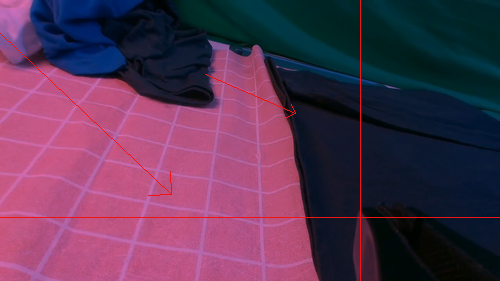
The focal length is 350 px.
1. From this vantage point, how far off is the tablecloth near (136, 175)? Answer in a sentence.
Relative to the camera, the tablecloth near (136, 175) sits at a depth of 0.312 m.
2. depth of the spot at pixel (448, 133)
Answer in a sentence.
As far as I can tell, the spot at pixel (448, 133) is 0.560 m from the camera.
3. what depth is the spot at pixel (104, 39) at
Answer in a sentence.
The z-distance from the camera to the spot at pixel (104, 39) is 0.446 m.
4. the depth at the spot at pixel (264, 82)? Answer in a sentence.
Measured from the camera, the spot at pixel (264, 82) is 0.512 m away.
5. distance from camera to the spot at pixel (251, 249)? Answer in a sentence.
The distance between the lens and the spot at pixel (251, 249) is 0.280 m.
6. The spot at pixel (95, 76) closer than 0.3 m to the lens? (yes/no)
no
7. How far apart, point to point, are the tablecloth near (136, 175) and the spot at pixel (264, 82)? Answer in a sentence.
The distance from the tablecloth near (136, 175) to the spot at pixel (264, 82) is 0.262 m.
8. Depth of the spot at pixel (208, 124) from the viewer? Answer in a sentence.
Relative to the camera, the spot at pixel (208, 124) sits at a depth of 0.407 m.
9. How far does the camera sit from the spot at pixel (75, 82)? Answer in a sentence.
The spot at pixel (75, 82) appears at a camera distance of 0.404 m.
